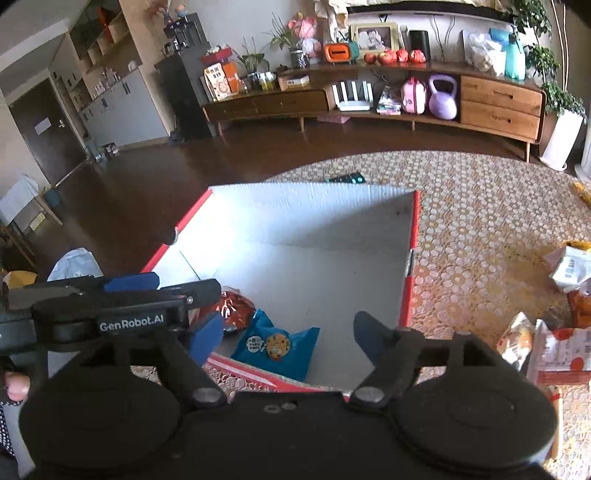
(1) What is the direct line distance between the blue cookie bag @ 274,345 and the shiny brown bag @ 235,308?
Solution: 6.0 cm
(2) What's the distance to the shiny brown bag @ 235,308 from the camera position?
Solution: 28.7 cm
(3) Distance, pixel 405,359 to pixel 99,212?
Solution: 268.4 cm
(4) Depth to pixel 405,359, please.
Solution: 7.1 cm
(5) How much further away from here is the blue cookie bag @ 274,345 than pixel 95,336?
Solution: 15.6 cm
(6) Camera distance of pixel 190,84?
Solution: 194.0 cm
